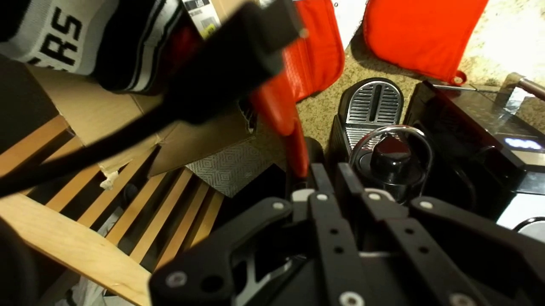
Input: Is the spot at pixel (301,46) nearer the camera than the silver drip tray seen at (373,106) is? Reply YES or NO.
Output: YES.
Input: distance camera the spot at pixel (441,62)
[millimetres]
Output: Close to 494 mm.
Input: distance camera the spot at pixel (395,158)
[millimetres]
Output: About 416 mm.
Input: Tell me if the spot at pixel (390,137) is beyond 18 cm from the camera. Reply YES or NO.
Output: YES.
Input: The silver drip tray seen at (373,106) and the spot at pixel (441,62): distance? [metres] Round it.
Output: roughly 0.12 m
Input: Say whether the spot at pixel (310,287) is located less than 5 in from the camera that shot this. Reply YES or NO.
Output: YES.
